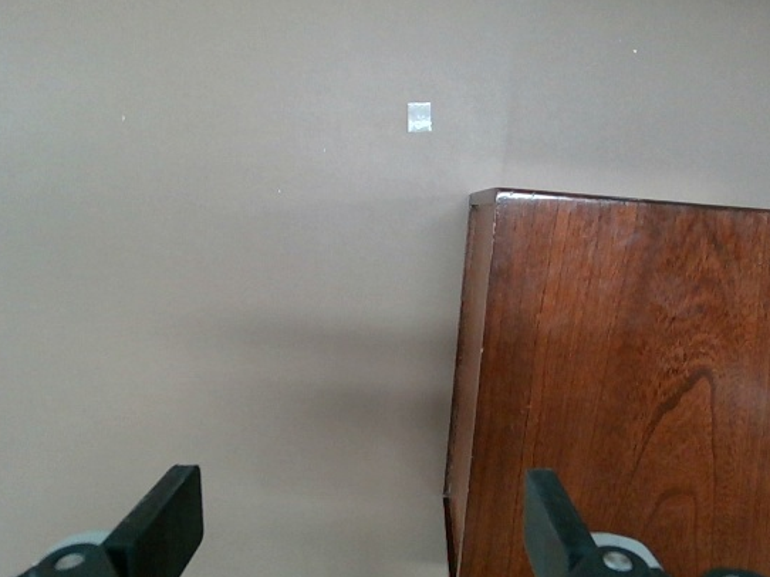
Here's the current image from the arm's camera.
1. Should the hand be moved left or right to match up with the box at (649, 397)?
Right
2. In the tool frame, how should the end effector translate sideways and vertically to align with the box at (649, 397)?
Right 188 mm, then down 45 mm
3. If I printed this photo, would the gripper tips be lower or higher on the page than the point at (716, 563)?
Higher
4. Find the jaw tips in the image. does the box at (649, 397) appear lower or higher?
Higher
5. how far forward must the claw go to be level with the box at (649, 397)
220 mm
